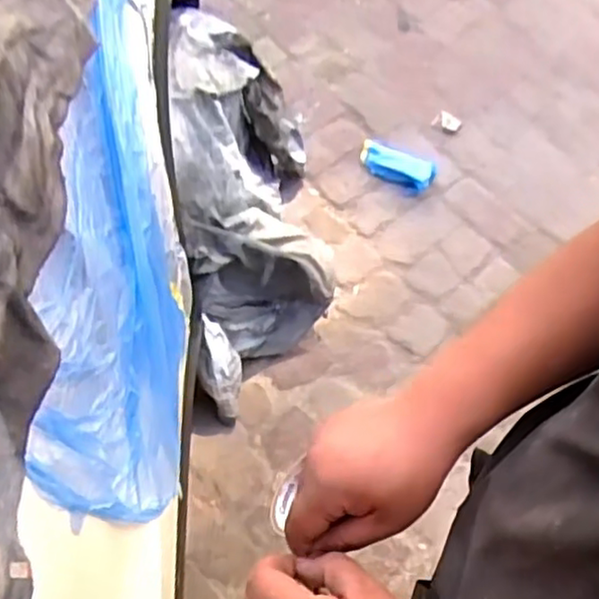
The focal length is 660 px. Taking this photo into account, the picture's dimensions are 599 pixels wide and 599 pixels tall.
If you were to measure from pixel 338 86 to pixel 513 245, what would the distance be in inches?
25.36

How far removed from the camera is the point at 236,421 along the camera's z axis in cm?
153.6

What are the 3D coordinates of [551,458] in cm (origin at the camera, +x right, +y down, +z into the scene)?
(14.3, 8.9, 35.0)

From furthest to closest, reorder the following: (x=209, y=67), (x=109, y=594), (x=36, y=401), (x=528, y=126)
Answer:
1. (x=528, y=126)
2. (x=209, y=67)
3. (x=109, y=594)
4. (x=36, y=401)

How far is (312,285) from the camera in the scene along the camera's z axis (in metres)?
1.51

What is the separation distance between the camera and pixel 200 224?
50.52 inches

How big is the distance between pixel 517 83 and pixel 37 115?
59.95 inches

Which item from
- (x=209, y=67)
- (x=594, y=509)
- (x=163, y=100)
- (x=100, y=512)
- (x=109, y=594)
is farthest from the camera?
(x=209, y=67)

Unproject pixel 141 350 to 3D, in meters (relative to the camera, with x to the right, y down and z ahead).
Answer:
(-0.210, 0.079, 0.976)

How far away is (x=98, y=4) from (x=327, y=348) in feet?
2.78

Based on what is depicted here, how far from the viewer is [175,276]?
110.9cm

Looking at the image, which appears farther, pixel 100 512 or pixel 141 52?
pixel 141 52

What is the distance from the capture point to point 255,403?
1591 mm

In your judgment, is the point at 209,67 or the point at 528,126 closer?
the point at 209,67

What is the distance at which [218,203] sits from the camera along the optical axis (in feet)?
4.30

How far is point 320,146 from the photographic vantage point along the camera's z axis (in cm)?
183.4

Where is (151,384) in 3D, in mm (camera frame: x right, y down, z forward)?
(-205, 129, 1004)

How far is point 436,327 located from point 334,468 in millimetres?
1255

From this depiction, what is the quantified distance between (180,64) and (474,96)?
3.074 feet

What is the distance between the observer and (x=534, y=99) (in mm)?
1945

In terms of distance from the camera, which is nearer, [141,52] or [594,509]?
[594,509]

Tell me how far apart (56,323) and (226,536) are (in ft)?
2.57

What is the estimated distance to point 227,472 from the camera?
150.5cm
